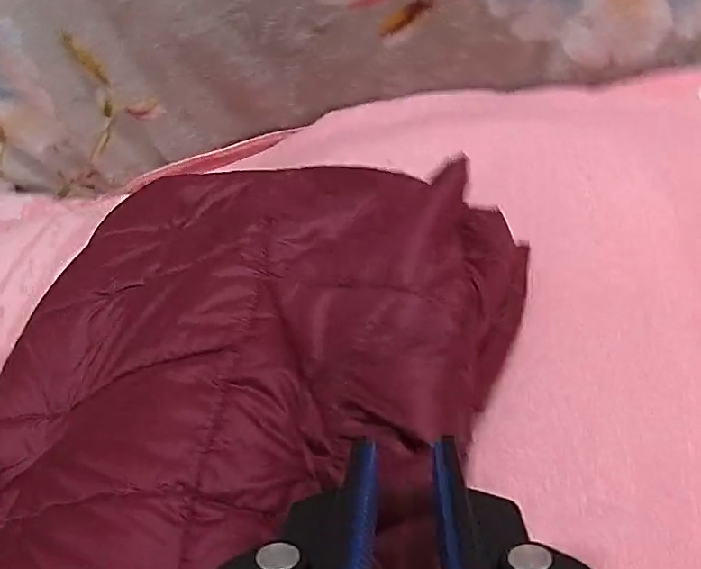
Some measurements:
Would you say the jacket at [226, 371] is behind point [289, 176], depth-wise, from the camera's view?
No

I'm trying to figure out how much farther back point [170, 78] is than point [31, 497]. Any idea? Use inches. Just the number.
10.8

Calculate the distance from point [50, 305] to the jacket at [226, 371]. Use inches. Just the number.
5.9

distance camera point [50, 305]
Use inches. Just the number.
10.8

